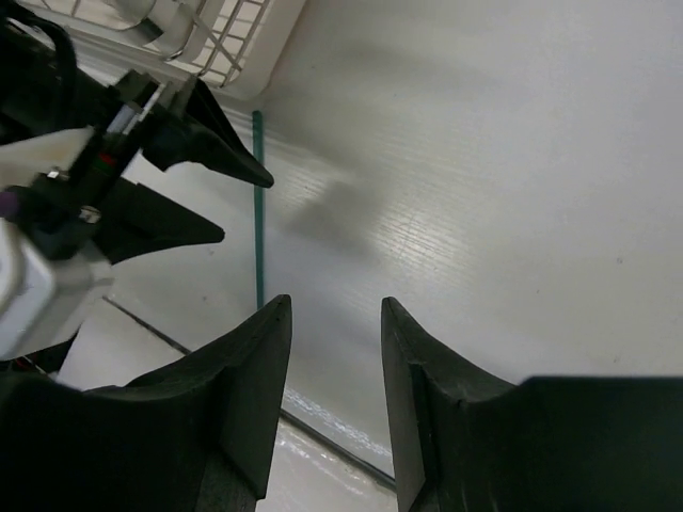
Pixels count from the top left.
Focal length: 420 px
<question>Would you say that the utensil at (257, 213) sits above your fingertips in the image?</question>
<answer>Yes.</answer>
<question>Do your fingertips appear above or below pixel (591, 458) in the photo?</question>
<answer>The fingertips appear above pixel (591, 458) in the photo.</answer>
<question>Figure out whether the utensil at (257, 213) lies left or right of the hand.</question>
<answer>The utensil at (257, 213)? left.</answer>
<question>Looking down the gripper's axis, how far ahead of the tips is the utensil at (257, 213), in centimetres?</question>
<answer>16.9 cm.</answer>
